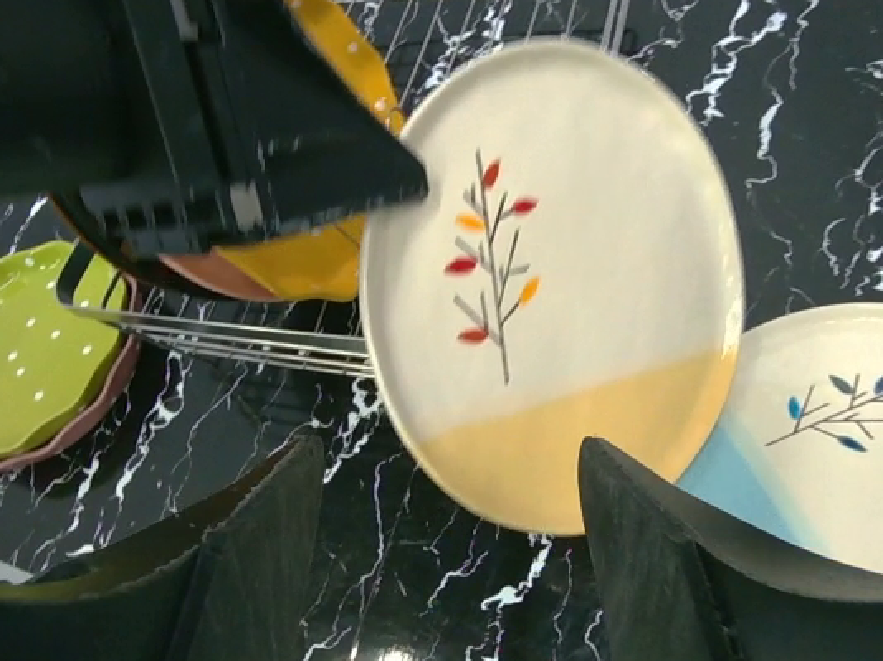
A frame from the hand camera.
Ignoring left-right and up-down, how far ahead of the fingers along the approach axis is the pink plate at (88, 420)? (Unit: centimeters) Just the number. 19.2
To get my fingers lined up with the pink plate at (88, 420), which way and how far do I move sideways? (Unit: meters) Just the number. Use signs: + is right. -0.265
